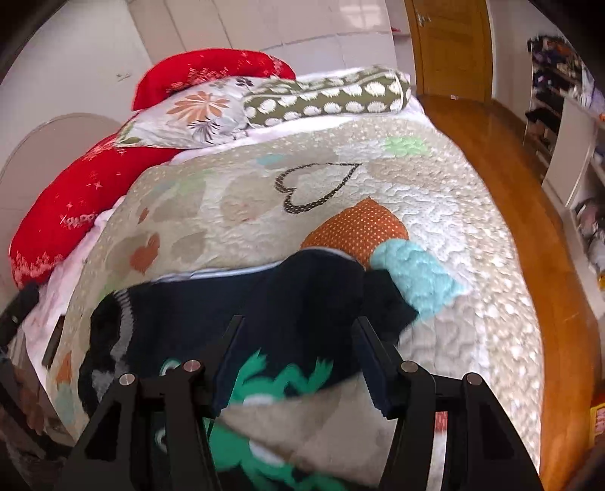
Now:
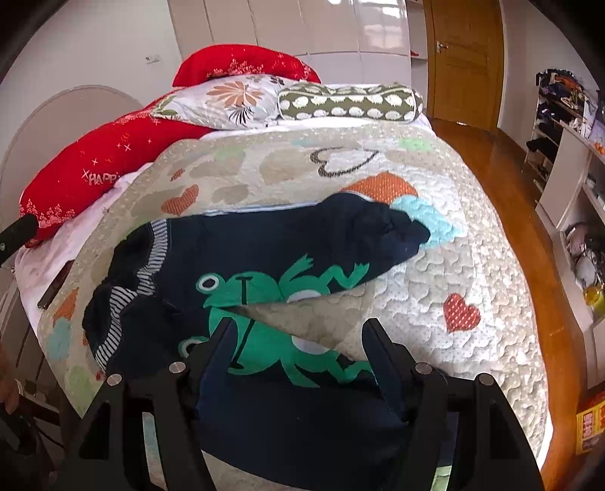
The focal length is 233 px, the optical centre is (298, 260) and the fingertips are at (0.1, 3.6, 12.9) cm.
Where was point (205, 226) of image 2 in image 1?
[162, 296]
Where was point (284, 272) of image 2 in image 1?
[237, 370]
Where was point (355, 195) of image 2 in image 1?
[323, 250]
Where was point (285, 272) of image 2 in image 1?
[238, 371]
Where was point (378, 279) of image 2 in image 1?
[344, 382]
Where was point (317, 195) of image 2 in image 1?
[279, 246]
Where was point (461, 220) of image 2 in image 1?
[465, 267]
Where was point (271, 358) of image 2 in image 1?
[231, 459]
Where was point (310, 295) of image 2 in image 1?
[264, 402]
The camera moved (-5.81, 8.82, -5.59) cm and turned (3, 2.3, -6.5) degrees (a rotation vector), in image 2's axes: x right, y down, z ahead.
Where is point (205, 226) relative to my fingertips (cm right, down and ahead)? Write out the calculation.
Same point in image 1: (162, 296)
Lens distortion: too large to triangulate
Estimated depth ≈ 29.9 cm
Right of the camera ≈ -12.8 cm
Down from the camera ≈ -4.7 cm
Offset = (right, down, depth) − fingertips = (-12.8, -4.7, 29.9) − (0.1, 3.6, 12.9) = (-12.9, -8.3, 17.0) cm
Is that point where the fingertips would close? no
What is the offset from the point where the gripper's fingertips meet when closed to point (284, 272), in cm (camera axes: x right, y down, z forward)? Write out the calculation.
Same point in image 1: (237, 370)
Lens distortion: too large to triangulate
Estimated depth ≈ 23.0 cm
Right of the camera = (x − centre x) × depth ÷ focal length = (284 − 298) × 23.0 ÷ 233 = -1.4 cm
Down from the camera = (y − centre y) × depth ÷ focal length = (272 − 260) × 23.0 ÷ 233 = 1.2 cm
Offset = (right, down, depth) − fingertips = (-1.4, 1.2, 23.0) − (0.1, 3.6, 12.9) = (-1.5, -2.4, 10.1) cm
Is that point where the fingertips would close? no
